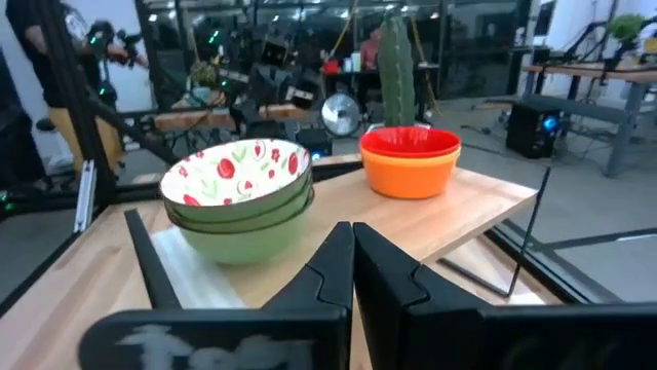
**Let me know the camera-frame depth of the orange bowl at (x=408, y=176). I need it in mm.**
365

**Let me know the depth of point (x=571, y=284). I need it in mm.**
429

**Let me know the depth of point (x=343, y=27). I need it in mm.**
4513

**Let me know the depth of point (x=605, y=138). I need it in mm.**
3135

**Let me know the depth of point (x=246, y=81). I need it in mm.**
576

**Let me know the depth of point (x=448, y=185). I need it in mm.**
418

